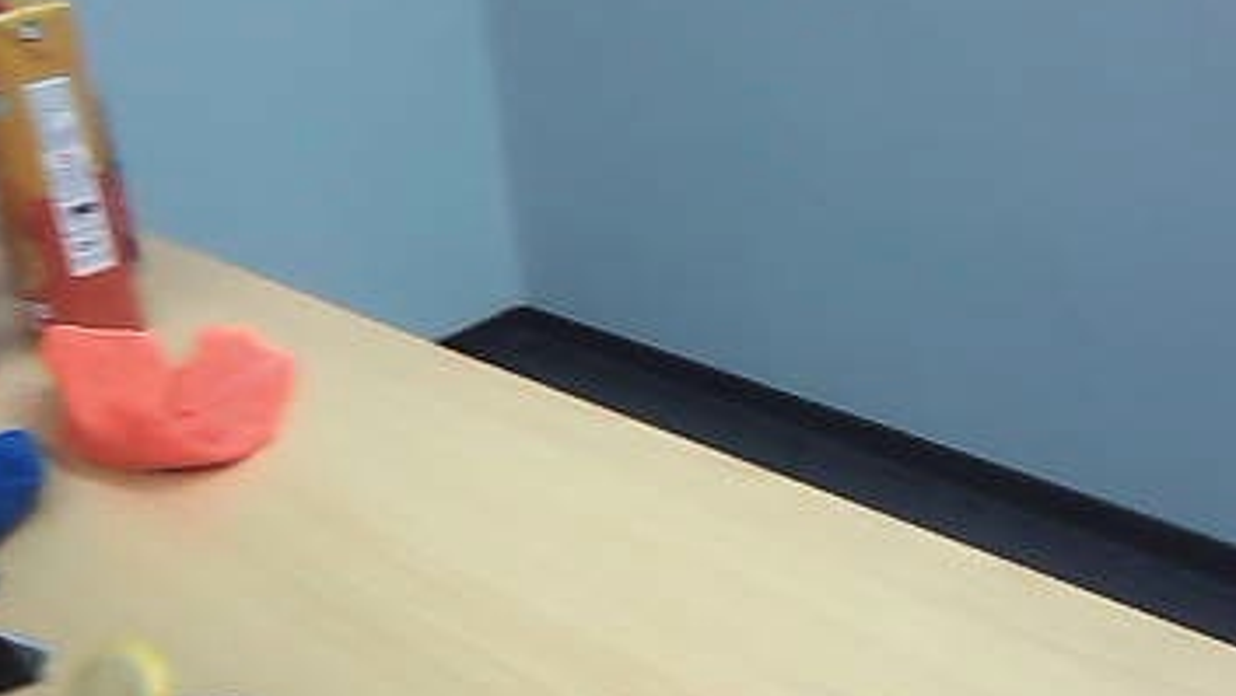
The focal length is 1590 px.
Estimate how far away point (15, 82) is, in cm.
101.0
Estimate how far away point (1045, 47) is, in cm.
191.3
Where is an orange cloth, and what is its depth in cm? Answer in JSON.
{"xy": [141, 410], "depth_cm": 90.0}
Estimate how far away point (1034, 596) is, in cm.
71.9
